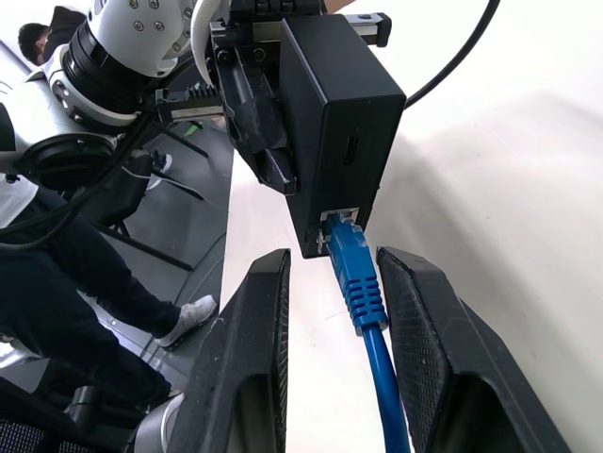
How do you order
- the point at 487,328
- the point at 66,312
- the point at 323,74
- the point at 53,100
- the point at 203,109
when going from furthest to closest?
the point at 66,312 > the point at 53,100 > the point at 203,109 > the point at 323,74 > the point at 487,328

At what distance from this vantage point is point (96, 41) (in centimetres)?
20.8

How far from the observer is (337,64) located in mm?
94

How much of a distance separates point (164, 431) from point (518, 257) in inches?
12.87

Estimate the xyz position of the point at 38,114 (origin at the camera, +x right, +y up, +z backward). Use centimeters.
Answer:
(-16.3, 7.1, -23.5)

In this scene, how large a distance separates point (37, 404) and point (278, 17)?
494mm

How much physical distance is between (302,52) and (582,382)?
15.6cm

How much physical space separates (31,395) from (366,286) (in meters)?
0.49

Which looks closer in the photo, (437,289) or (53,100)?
(437,289)

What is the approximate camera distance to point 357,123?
8.9 cm

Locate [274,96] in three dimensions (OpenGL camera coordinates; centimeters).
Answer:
(-0.7, 4.2, -12.1)

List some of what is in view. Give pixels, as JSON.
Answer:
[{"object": "blue Ethernet cable", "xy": [357, 274]}, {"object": "seated person", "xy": [38, 256]}]

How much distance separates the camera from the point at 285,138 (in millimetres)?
116

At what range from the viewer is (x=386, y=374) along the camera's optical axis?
8.0cm

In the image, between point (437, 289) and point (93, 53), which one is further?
point (93, 53)

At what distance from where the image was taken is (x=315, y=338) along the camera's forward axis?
0.21 metres

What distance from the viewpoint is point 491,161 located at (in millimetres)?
233

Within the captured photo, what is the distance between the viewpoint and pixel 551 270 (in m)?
0.17
